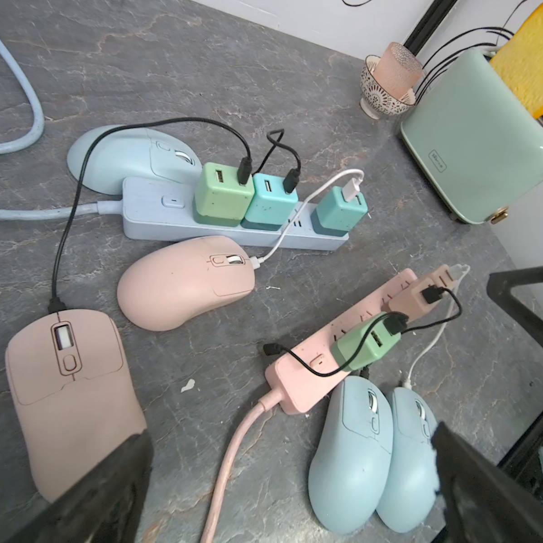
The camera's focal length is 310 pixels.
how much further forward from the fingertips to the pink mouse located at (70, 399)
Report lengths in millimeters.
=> 58mm
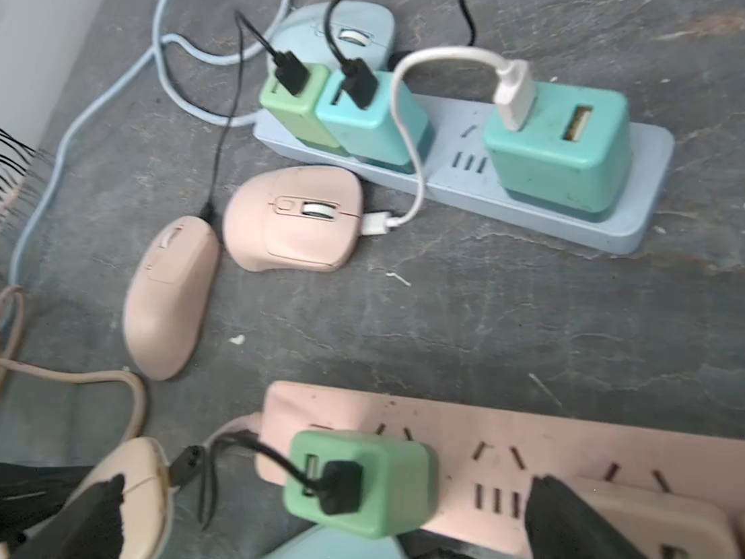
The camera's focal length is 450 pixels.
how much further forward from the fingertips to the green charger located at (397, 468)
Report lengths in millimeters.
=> 39mm
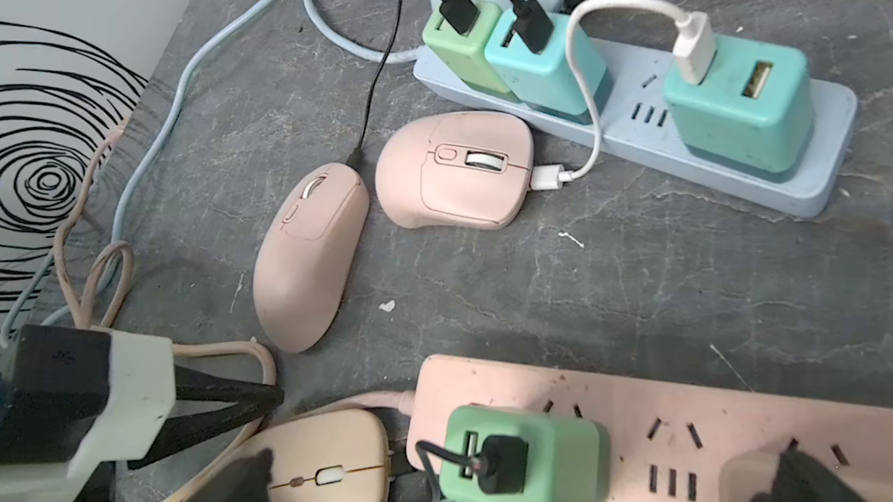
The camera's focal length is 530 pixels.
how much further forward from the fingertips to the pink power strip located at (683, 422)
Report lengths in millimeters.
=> 64mm
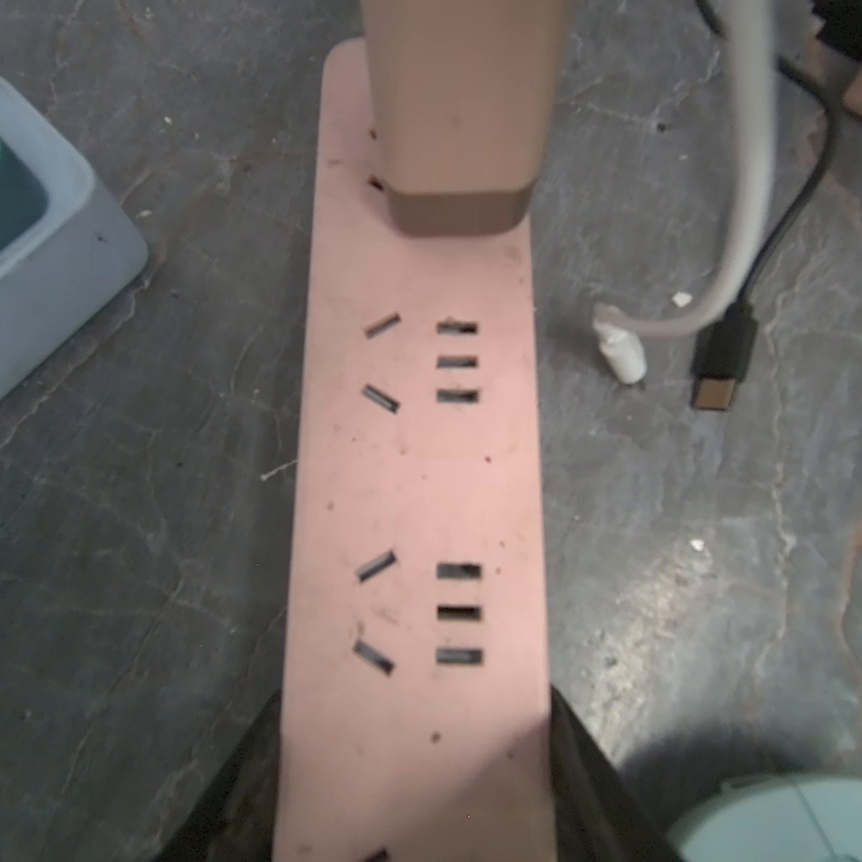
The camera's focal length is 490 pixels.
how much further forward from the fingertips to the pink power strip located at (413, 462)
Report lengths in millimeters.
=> 12mm
